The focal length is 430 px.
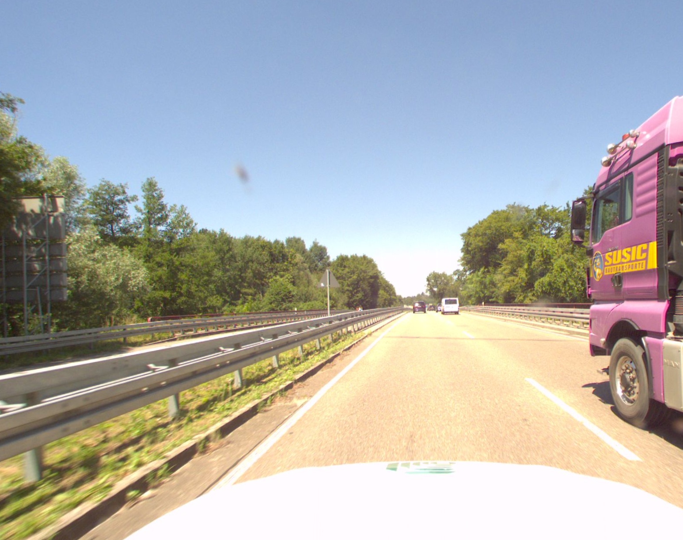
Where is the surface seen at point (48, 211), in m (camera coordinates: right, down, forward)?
(-11.52, -2.21, 19.84)

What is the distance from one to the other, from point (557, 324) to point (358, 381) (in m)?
14.3

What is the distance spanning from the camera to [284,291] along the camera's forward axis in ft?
255

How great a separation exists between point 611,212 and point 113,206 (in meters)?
60.5

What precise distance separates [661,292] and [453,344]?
906 cm

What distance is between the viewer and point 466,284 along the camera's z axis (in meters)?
59.8

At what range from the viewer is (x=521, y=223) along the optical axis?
5522cm

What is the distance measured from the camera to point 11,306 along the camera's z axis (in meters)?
24.4

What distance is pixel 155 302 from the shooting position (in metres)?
50.1

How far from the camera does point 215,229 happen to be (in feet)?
273

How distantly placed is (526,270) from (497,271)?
1014cm

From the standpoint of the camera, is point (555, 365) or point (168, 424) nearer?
point (168, 424)

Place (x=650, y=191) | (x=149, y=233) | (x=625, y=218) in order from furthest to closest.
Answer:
1. (x=149, y=233)
2. (x=625, y=218)
3. (x=650, y=191)

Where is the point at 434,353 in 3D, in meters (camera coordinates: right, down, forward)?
(2.49, 2.20, 11.05)

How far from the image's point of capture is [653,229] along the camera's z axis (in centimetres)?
413

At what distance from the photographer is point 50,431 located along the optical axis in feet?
11.8

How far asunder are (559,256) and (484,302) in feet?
36.2

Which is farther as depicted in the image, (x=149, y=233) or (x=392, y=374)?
(x=149, y=233)

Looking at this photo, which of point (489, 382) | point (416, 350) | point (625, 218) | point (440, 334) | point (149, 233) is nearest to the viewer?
point (625, 218)

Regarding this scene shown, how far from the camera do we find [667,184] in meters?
4.00

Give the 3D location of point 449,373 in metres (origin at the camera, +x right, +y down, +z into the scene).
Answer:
(2.13, 2.00, 8.02)

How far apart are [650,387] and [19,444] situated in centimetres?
550

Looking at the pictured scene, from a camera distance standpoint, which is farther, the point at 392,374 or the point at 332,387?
the point at 392,374
